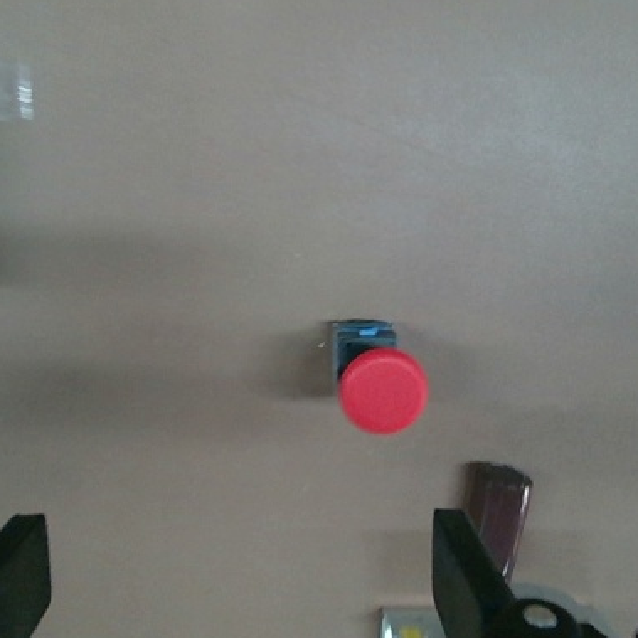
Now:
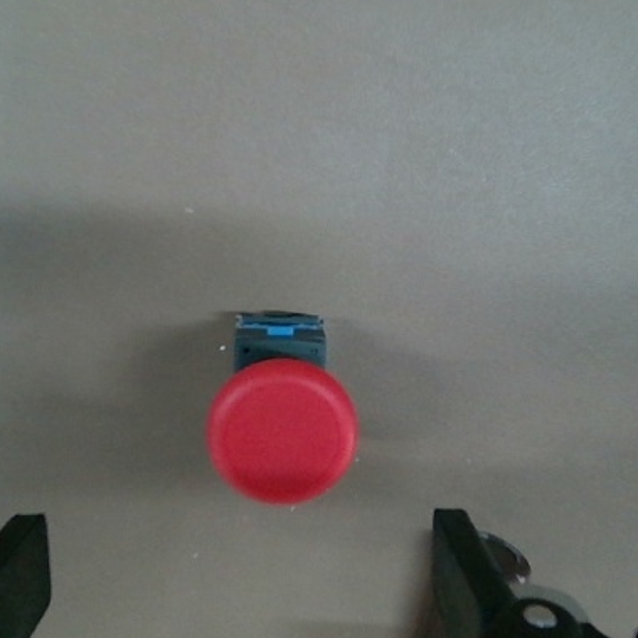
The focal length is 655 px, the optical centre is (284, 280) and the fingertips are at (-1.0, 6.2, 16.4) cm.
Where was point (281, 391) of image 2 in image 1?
[383, 368]
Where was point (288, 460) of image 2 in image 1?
[389, 411]
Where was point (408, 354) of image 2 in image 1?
[446, 343]
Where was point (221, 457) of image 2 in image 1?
[349, 408]
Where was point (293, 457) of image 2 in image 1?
[392, 409]
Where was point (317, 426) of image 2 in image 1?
[404, 389]
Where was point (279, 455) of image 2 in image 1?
[383, 406]
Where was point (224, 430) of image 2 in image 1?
[350, 395]
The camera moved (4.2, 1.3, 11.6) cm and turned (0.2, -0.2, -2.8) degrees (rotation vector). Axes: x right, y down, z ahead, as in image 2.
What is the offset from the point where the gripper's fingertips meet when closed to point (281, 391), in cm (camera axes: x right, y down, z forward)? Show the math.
In image 1: (383, 368)
Lens distortion: small
With the camera's turn undone = (383, 368) rotated by (-0.2, 0.2, 2.8) degrees = (381, 375)
Shift in x = 381 − 281 = 100 px
Pixels from centre = 381 − 284 = 97 px
Depth = (focal length × move right − pixels from centre × move ahead) / shift = (655 × 4.2 − 97 × 11.6) / 100 = (2751 − 1125.2) / 100 = 1625.8 / 100 = 16.3 cm
Right of the camera = (x − centre x) × depth / focal length = (281 − 284) × 16.3 / 655 = -0.1 cm
Down from the camera = (y − centre y) × depth / focal length = (391 − 280) × 16.3 / 655 = 2.8 cm
Offset = (right, down, depth) − fingertips = (-0.1, 2.8, 16.3) − (-1.0, 6.2, 16.4) = (0.9, -3.4, -0.1) cm
Between the fingers? no
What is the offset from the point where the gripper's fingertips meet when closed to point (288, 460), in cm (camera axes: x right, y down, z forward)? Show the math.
In image 1: (389, 411)
Lens distortion: small
With the camera's turn undone = (389, 411) rotated by (-0.2, 0.2, 2.8) degrees = (385, 418)
Shift in x = 385 − 288 = 97 px
Pixels from centre = 385 − 284 = 101 px
Depth = (focal length × move right − pixels from centre × move ahead) / shift = (655 × 4.2 − 101 × 11.6) / 97 = (2751 − 1171.6) / 97 = 1579.4 / 97 = 16.3 cm
Right of the camera = (x − centre x) × depth / focal length = (288 − 284) × 16.3 / 655 = 0.1 cm
Down from the camera = (y − centre y) × depth / focal length = (460 − 280) × 16.3 / 655 = 4.5 cm
Offset = (right, down, depth) − fingertips = (0.1, 4.5, 16.3) − (-1.0, 6.2, 16.4) = (1.1, -1.7, -0.1) cm
Between the fingers? maybe
